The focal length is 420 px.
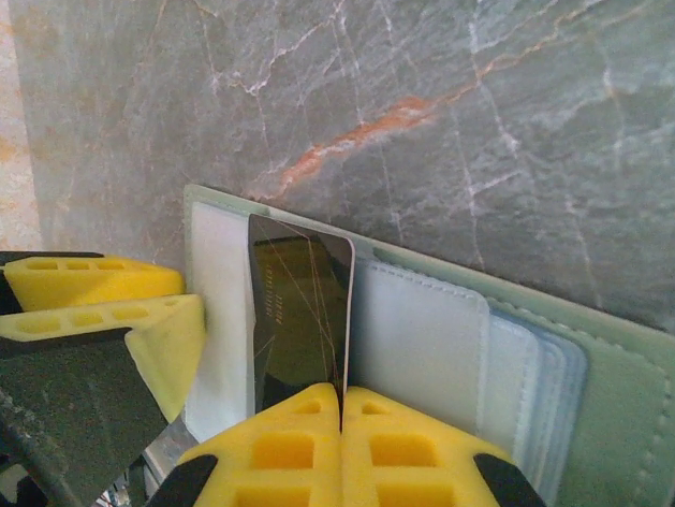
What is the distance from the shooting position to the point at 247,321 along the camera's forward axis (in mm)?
139

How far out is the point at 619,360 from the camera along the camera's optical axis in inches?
2.40

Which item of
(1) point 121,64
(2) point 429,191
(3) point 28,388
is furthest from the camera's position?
(1) point 121,64

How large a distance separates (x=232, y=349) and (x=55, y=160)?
33.8 centimetres

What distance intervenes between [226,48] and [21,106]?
0.54 m

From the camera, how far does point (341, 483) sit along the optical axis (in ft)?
0.19

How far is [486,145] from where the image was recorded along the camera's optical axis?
0.237 ft

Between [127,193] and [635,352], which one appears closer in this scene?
[635,352]

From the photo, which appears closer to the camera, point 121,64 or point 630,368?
point 630,368

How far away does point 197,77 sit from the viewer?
149 millimetres

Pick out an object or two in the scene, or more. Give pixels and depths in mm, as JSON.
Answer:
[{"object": "black card", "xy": [296, 319], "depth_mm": 109}]

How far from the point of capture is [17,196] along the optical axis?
54.2 cm

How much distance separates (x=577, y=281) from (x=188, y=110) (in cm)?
14.5

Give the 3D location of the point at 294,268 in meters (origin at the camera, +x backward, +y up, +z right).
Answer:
(-0.107, -0.004, -0.011)

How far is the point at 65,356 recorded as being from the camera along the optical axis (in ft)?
0.36

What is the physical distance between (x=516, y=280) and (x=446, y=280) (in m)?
0.01

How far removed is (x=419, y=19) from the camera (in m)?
0.08

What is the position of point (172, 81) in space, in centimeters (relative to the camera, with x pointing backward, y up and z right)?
(-16.6, 6.8, -6.6)
